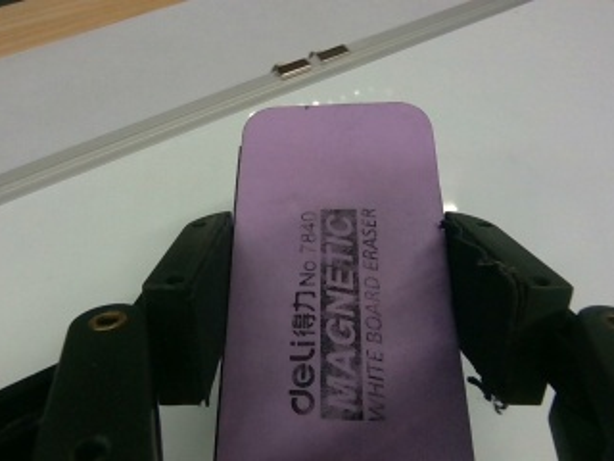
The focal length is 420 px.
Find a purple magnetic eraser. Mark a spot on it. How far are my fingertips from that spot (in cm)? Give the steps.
Where the fingertips would meet: pixel (333, 258), depth ~ 11.4 cm
Purple magnetic eraser: pixel (344, 379), depth ~ 7.8 cm
Ahead = object depth - fingertip depth = 7.8 - 11.4 = -3.6 cm
Right of the fingertips ~ -0.1 cm
Down from the fingertips ~ 2.0 cm
Distance = sqrt(ahead**2 + right**2 + down**2) = sqrt((-3.6)**2 + (-0.1)**2 + 2.0**2) = 4.1 cm
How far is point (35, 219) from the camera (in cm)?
19.1
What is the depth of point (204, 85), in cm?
24.1
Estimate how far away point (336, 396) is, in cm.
7.7
